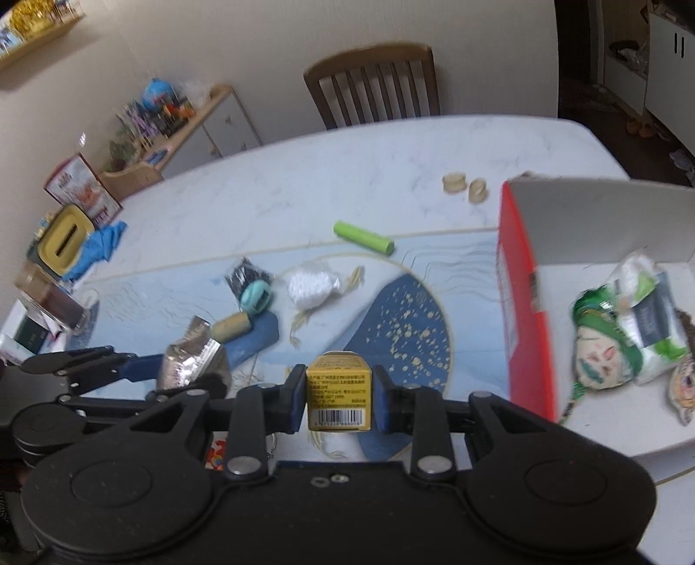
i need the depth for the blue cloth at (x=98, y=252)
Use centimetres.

approx. 60.0 centimetres

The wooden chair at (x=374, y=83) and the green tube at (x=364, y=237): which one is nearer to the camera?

the green tube

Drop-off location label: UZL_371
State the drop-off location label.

UZL_371

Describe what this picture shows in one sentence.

A black gripper holds a small yellow box with a barcode over a table scattered with small items, with a large open box on the right and a chair behind the table.

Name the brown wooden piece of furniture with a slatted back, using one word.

Chair

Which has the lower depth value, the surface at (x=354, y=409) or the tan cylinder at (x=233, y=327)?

the surface at (x=354, y=409)

